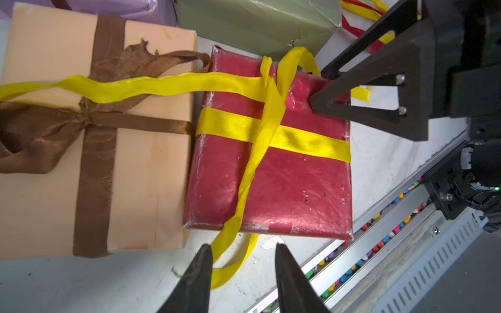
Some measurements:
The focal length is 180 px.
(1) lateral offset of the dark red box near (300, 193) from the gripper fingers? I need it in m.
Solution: 0.043 m right.
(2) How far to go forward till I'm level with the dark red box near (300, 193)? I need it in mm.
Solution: 49 mm.
